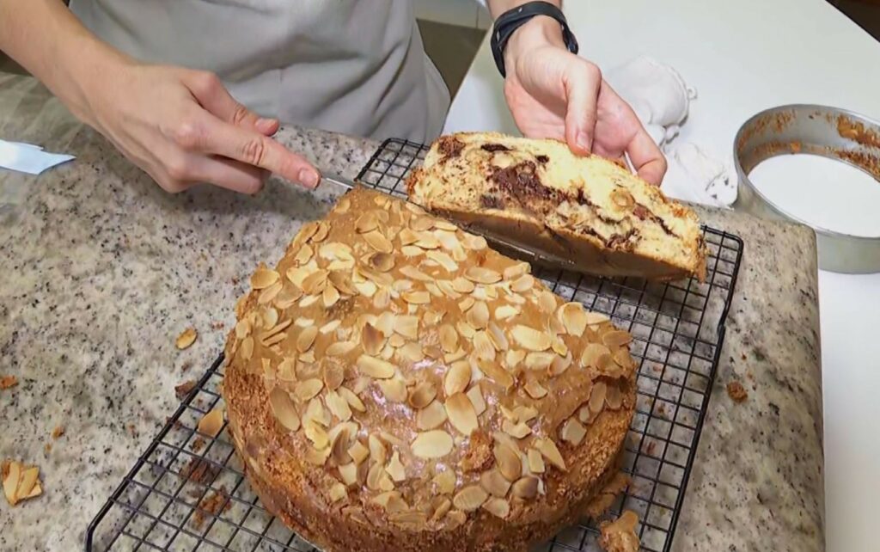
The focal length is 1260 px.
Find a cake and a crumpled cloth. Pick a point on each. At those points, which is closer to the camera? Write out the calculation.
Cake: at (560, 206), depth ≈ 85.0 cm
Crumpled cloth: at (664, 125), depth ≈ 107.0 cm
Depths: 85.0 < 107.0
Closer: cake
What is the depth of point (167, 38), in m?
0.96
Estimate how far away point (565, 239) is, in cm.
84.5
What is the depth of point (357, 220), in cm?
79.7
